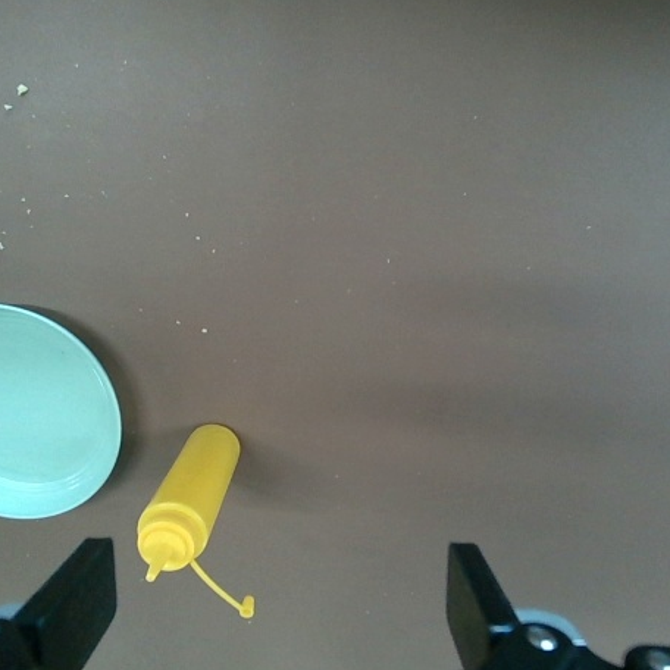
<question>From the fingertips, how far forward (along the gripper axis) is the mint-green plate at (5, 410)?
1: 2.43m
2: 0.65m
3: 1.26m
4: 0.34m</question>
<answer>4</answer>
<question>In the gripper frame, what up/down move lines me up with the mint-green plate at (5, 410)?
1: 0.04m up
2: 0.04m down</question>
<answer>2</answer>
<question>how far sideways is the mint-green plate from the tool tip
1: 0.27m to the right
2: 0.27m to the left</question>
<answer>2</answer>
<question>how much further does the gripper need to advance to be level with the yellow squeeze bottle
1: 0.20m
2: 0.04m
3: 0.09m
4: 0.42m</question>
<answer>1</answer>
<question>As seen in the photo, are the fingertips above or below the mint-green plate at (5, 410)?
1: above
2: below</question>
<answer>2</answer>
